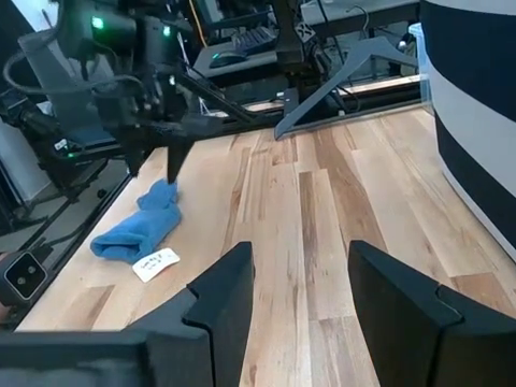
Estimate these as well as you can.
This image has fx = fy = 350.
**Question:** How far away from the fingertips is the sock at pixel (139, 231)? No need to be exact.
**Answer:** about 15 in

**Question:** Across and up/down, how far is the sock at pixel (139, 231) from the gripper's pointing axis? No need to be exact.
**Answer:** left 7 in; down 6 in

